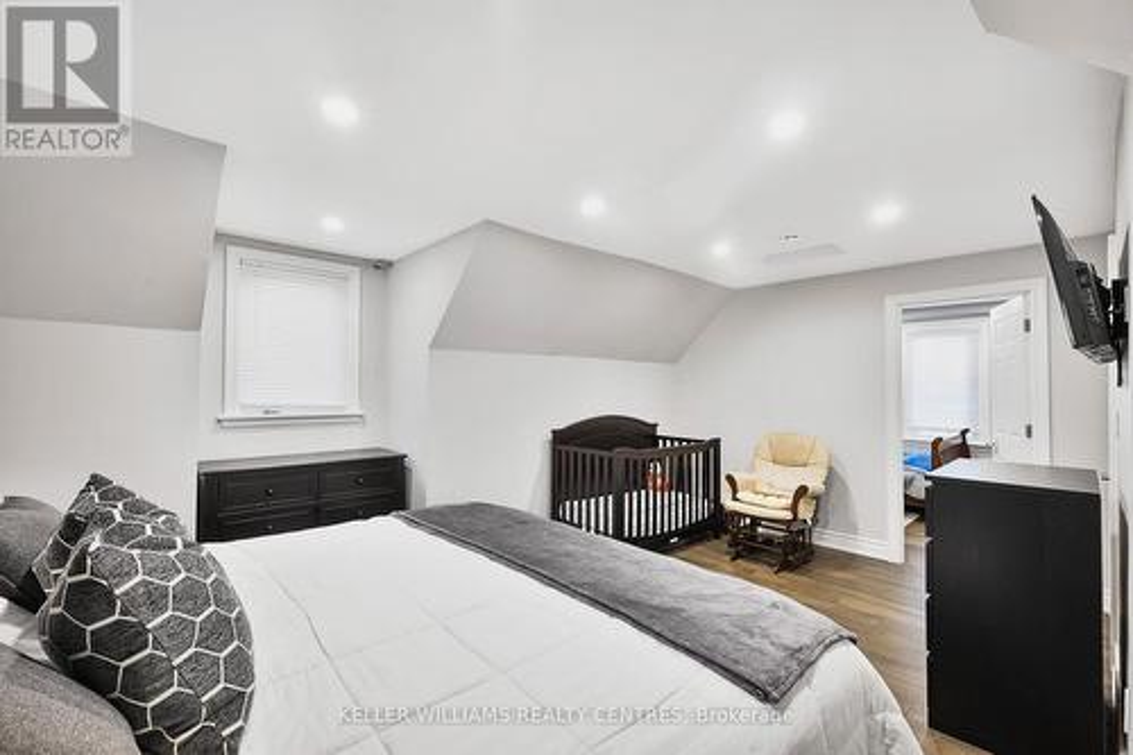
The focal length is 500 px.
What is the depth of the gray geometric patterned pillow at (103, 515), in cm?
122.2
